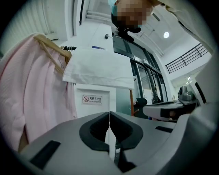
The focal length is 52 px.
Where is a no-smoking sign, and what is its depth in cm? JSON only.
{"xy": [92, 99], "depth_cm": 62.7}
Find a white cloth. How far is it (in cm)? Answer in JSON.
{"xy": [99, 68], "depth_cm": 27.6}
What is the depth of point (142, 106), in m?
0.947
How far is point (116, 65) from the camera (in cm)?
31.9
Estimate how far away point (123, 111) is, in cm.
105.9
